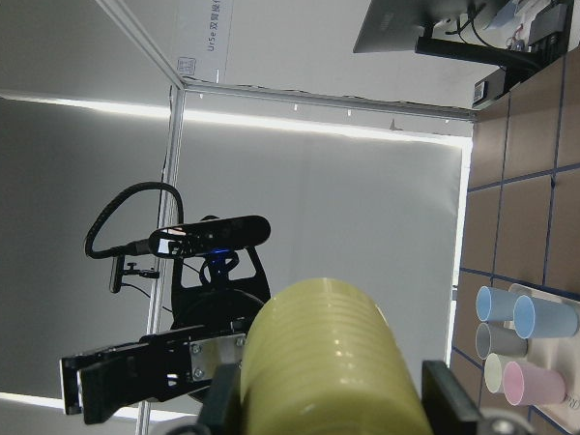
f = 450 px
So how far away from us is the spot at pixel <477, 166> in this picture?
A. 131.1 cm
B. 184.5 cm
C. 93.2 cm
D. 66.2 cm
A
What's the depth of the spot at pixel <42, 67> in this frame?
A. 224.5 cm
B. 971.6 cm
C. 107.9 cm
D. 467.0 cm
A
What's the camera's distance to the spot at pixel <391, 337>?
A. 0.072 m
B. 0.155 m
B
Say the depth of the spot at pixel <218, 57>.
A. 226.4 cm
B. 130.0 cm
A
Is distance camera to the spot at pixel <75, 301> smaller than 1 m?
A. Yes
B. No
B
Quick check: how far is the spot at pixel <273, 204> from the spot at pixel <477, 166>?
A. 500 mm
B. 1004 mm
B
